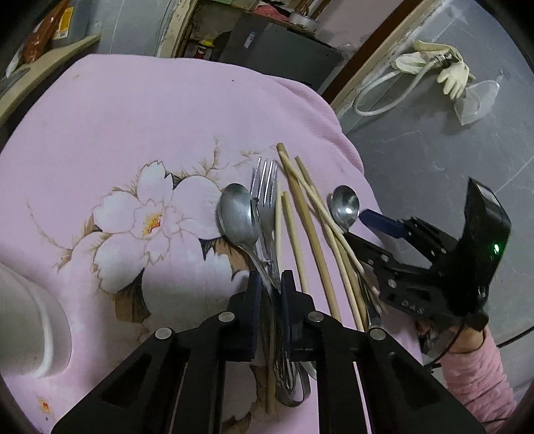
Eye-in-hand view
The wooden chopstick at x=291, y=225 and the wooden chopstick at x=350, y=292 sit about 80 mm from each other.
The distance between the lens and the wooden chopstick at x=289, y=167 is 202 mm.
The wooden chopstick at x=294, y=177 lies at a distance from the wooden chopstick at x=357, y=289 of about 124 mm.
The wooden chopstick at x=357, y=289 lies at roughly 167 mm from the camera.
